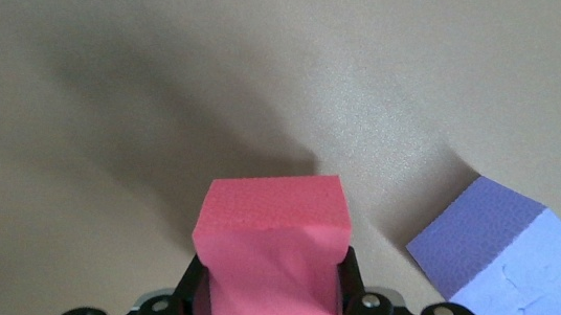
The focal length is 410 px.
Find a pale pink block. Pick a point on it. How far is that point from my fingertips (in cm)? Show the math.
Where the fingertips would meet: pixel (275, 266), depth ~ 16.4 cm
Pale pink block: pixel (271, 237), depth ~ 13.5 cm
Ahead = object depth - fingertip depth = 13.5 - 16.4 = -2.9 cm
Right of the fingertips ~ 0.0 cm
Down from the fingertips ~ -2.0 cm
Total distance = sqrt(ahead**2 + right**2 + down**2) = sqrt((-2.9)**2 + 0.0**2 + (-2.0)**2) = 3.5 cm
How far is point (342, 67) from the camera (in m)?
0.213
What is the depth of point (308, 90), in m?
0.213
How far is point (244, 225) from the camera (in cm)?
13.7
